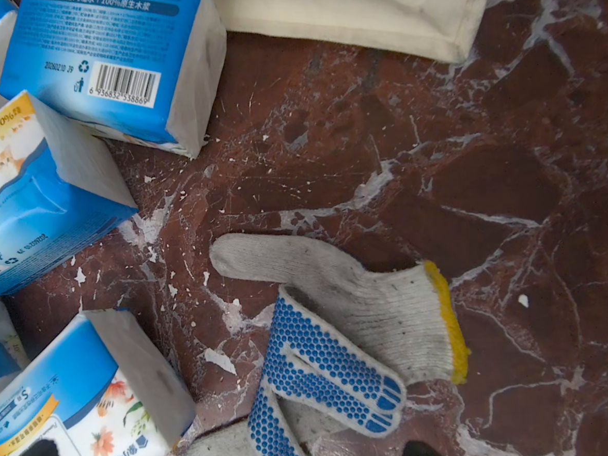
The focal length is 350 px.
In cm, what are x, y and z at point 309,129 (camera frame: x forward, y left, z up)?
(27.3, 0.0, 6.8)

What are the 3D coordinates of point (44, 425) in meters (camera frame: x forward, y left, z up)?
(0.167, 0.149, -0.107)

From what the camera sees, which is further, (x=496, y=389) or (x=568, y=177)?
(x=568, y=177)

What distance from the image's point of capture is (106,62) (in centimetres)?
20.2

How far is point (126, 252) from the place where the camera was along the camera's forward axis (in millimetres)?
259

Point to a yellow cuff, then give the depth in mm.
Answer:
(450, 322), 244 mm

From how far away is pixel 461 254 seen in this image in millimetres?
260

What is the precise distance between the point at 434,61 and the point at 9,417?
1.160 feet

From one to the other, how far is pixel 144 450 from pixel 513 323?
238mm

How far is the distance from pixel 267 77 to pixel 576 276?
240 mm

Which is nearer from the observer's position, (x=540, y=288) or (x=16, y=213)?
(x=16, y=213)

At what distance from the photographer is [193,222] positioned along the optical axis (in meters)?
0.262

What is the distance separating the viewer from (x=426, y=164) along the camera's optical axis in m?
0.269

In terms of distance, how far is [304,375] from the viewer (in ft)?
0.733

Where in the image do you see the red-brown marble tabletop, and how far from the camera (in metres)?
(546, 186), 0.268 metres

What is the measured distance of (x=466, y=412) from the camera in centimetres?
24.4

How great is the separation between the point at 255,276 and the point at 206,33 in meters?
0.155

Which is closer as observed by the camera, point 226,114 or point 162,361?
point 162,361

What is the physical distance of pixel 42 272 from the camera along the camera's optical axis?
0.769ft
